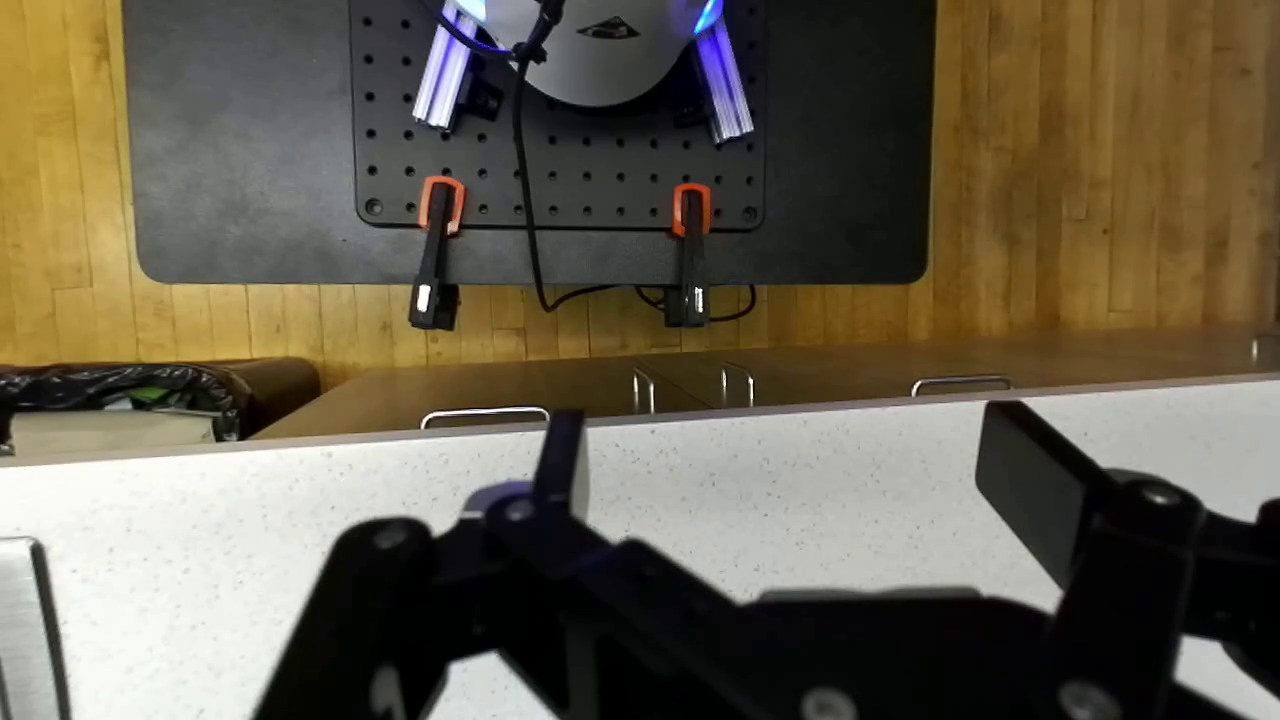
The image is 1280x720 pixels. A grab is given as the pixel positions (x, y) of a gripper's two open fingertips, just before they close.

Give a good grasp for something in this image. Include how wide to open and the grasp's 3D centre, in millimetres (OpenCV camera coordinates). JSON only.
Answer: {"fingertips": [[412, 250], [462, 254]], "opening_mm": 35, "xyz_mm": [-152, -72, 532]}

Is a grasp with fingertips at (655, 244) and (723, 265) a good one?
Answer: Yes

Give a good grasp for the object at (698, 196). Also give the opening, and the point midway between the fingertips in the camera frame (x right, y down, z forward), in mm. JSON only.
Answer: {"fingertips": [[667, 255], [715, 257]], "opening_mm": 38, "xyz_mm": [35, -74, 567]}

